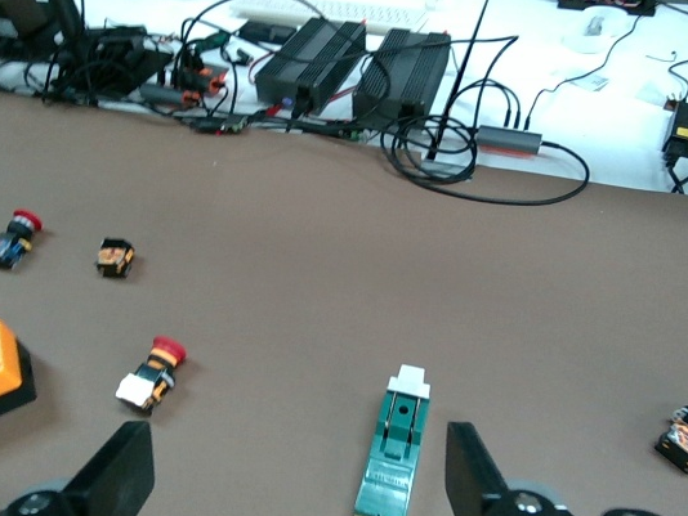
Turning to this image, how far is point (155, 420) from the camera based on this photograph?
500 mm

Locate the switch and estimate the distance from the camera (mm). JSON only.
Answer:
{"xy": [392, 462], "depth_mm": 432}

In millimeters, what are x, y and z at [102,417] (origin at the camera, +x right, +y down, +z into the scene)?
(-248, 164, 503)

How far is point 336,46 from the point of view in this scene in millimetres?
913

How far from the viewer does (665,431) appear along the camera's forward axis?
1.549ft

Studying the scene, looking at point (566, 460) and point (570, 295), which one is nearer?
point (566, 460)

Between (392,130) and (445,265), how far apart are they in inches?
10.92

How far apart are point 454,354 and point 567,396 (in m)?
0.119

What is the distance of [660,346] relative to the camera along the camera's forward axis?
53.6 cm

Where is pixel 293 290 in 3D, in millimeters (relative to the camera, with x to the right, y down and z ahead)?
(-62, 39, 607)

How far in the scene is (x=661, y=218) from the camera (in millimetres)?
663

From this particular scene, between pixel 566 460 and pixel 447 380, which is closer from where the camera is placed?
pixel 566 460

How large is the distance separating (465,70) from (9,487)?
93.2 cm

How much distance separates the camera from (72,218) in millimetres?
708

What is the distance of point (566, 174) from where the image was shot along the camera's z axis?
2.405 feet

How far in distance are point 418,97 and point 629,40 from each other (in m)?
0.551

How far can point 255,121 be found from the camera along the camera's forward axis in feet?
2.766

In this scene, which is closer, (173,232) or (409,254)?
(409,254)
